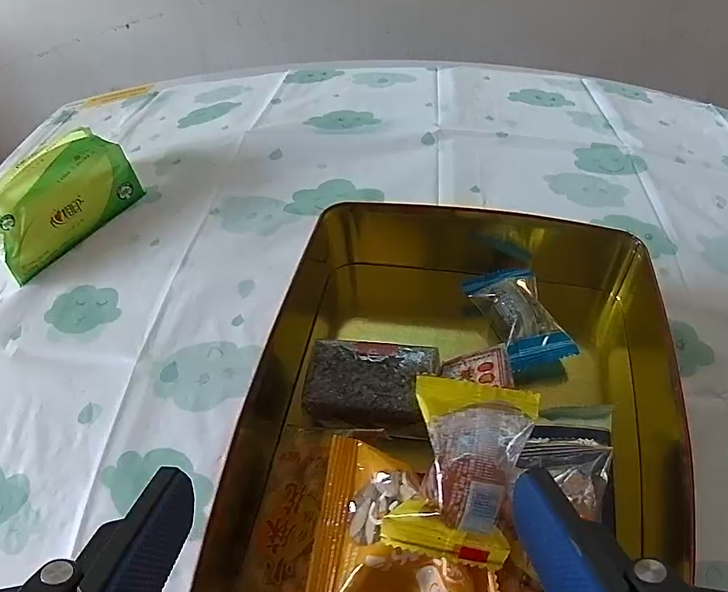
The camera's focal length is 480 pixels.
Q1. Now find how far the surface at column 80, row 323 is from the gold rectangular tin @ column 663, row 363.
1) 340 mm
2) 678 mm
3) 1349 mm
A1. 1) 340 mm

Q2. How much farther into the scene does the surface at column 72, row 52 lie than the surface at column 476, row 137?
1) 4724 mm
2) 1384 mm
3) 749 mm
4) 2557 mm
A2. 3) 749 mm

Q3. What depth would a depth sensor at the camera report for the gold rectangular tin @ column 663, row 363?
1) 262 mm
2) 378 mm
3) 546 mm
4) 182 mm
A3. 4) 182 mm

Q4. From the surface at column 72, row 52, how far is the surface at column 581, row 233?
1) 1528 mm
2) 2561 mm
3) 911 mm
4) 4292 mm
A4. 1) 1528 mm

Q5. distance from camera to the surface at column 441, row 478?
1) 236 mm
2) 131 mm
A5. 2) 131 mm

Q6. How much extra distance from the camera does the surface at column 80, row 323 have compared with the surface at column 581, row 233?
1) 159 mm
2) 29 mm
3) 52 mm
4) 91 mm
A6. 3) 52 mm

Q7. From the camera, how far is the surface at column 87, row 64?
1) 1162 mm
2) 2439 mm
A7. 1) 1162 mm

